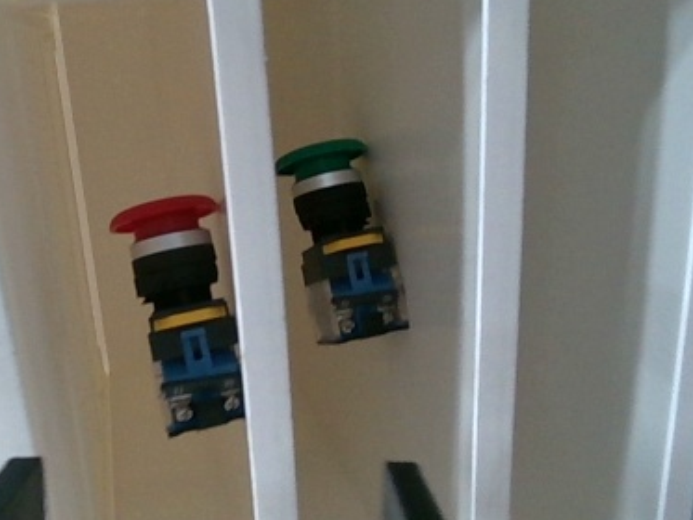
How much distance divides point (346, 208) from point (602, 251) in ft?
0.297

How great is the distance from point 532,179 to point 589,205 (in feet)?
0.067

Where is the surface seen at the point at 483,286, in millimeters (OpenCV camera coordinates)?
(36, 7, 199)

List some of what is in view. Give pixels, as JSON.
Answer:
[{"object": "button", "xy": [177, 298]}]

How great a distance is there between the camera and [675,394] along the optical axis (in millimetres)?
239

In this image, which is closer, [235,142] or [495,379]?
[235,142]

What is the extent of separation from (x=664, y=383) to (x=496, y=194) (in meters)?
0.098

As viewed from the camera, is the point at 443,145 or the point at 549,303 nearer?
the point at 443,145

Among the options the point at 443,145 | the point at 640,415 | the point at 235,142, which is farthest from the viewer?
the point at 640,415

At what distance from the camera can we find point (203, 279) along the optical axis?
25.8cm

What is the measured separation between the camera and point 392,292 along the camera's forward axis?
271 millimetres

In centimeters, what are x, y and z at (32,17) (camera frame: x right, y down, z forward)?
(-10.5, -8.1, 22.7)

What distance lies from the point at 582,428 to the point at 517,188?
0.128 m

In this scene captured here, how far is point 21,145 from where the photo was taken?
0.612 feet

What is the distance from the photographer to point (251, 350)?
181 millimetres

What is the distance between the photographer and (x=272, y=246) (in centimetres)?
17.7

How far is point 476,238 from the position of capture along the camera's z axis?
197 mm

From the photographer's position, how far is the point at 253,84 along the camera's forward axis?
16.2 centimetres
